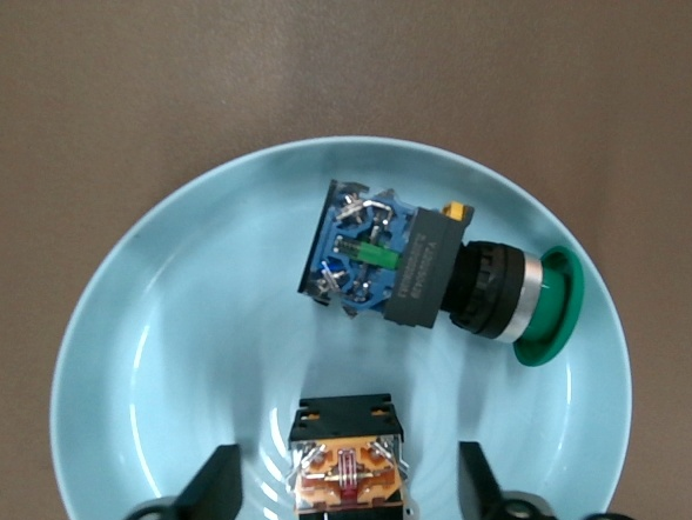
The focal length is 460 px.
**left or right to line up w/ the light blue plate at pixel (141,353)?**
Left for the light blue plate at pixel (141,353).

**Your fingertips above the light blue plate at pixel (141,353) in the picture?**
No.

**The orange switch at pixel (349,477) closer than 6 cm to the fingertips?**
Yes.

